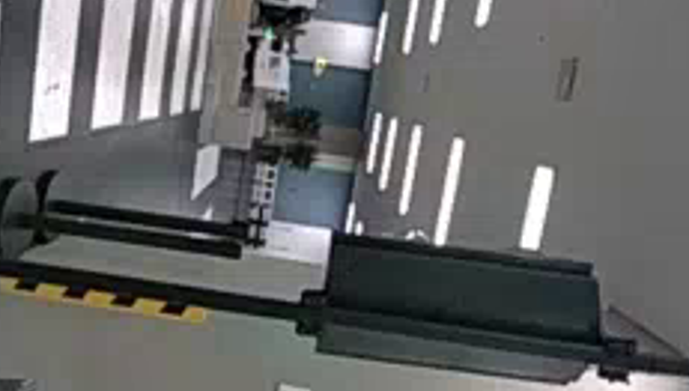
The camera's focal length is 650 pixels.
(1) How much further from the camera does the point at (320,168) appear to be than the point at (603,70)? Use a full sentence.
Solution: Taking the point at (603,70) as the reference, the point at (320,168) is farther away by 23.5 ft.
(2) Of the point at (460,270) and the point at (654,267), which lies nearer to the camera? Use a full sentence.
Solution: The point at (460,270) and the point at (654,267) differ in depth, and the closer of them is the point at (460,270).
(3) Say the depth of the point at (344,261). Use a full sentence.
Solution: The z-distance from the camera to the point at (344,261) is 5.5 ft.
(4) Estimate the camera's range to the point at (603,144). Use a full sentence.
Solution: Seen from the camera, the point at (603,144) lies at a depth of 11.9 ft.
(5) The point at (117,138) is how far from the camera? Use a full sentence.
Solution: Along the camera's viewing axis, the point at (117,138) is 11.2 ft out.
